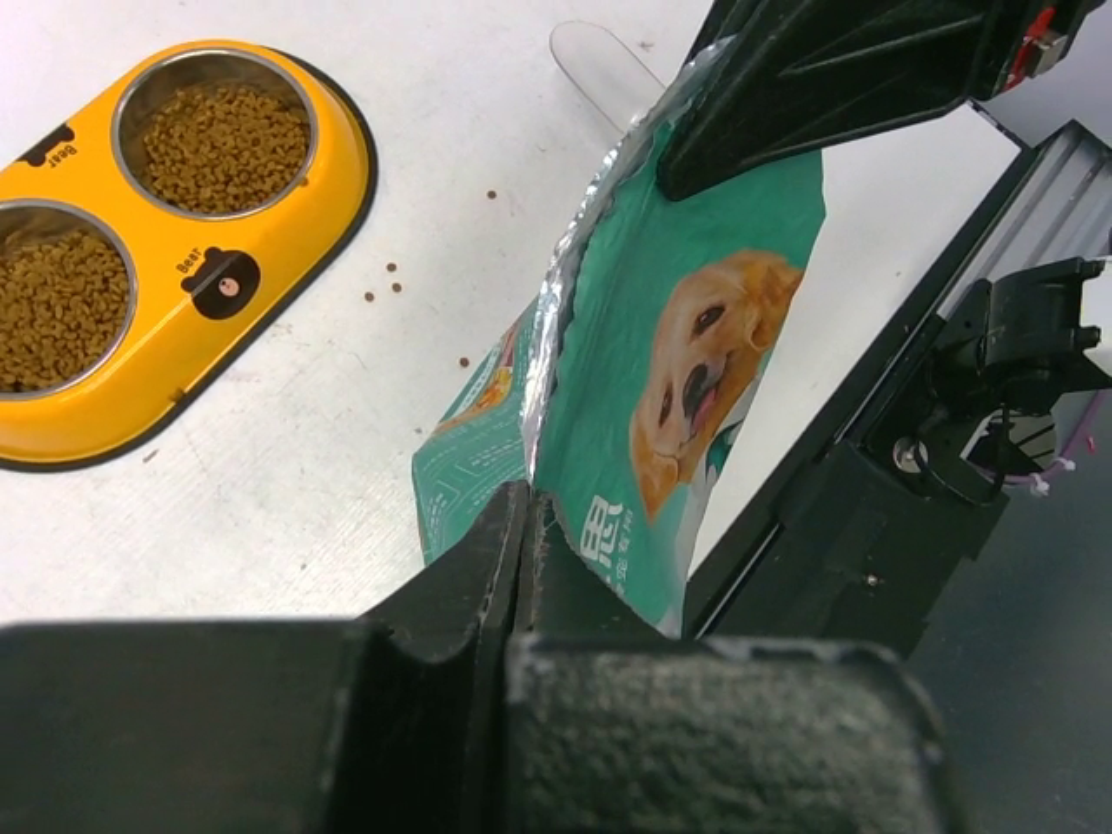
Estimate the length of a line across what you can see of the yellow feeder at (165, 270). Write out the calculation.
Real span ≈ 18.6 cm
Endpoints: (38, 143), (239, 344)
Span in pixels = sqrt((239 - 38)^2 + (344 - 143)^2) = 284 px
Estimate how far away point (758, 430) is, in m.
0.539
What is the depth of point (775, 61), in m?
0.156
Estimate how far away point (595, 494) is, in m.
0.189
